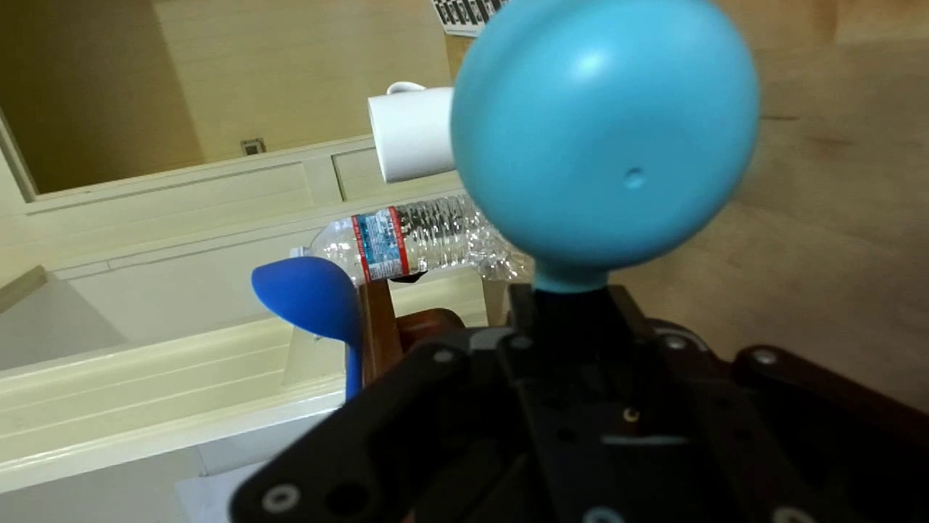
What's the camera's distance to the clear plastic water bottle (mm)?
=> 486
